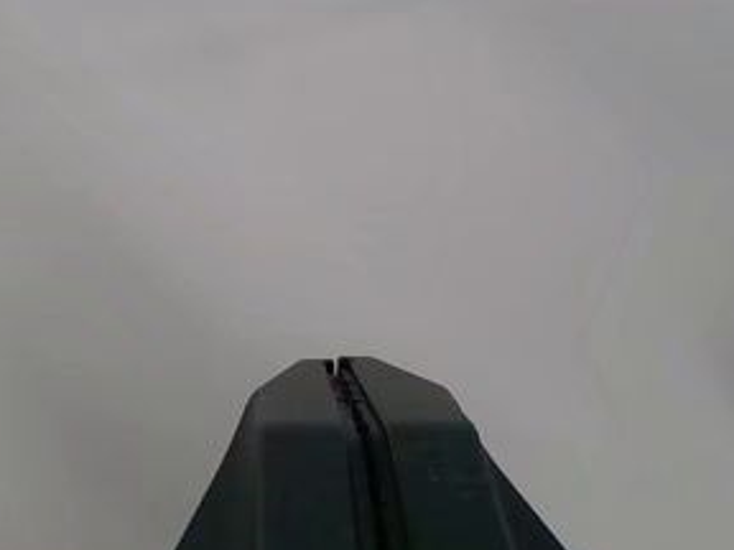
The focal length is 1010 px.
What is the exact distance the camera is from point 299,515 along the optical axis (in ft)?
0.22

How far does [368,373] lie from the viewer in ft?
0.28

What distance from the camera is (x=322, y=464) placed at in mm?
72

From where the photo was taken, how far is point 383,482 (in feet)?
0.23

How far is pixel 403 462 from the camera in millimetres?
71

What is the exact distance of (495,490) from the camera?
71 millimetres

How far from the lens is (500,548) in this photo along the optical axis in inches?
2.63

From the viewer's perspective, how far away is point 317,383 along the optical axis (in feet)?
0.28
